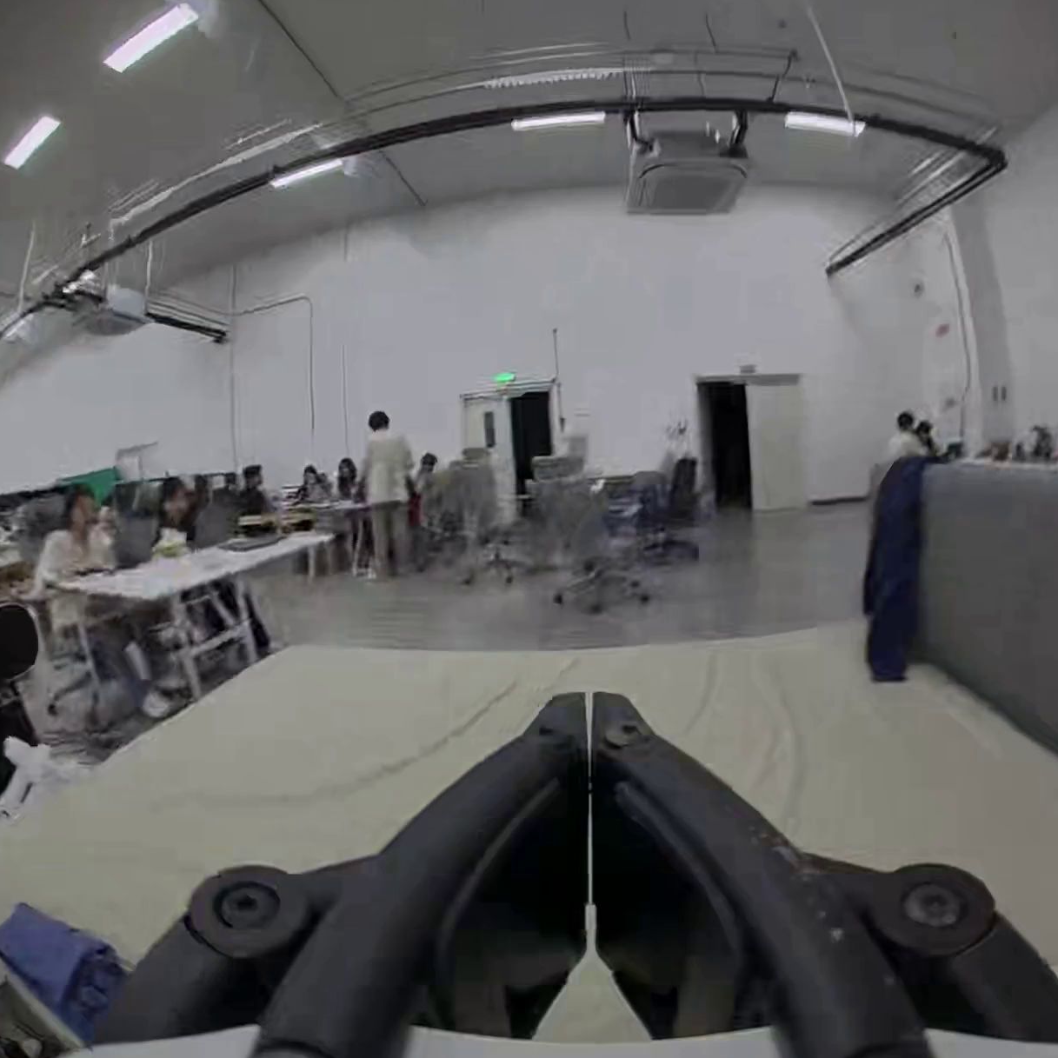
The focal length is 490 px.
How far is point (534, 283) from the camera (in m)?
7.204
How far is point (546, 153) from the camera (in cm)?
599.0
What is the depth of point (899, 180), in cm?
613.5
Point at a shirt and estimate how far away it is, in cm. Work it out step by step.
Pixel: (389, 458)
Edges: (388, 429), (388, 502)
Size in the image = 502 - 429 = 73 px
Real size ~ 72.9 cm
Depth = focal length * real size / size in the image = 490 * 72.9 / 73 = 489.3 cm
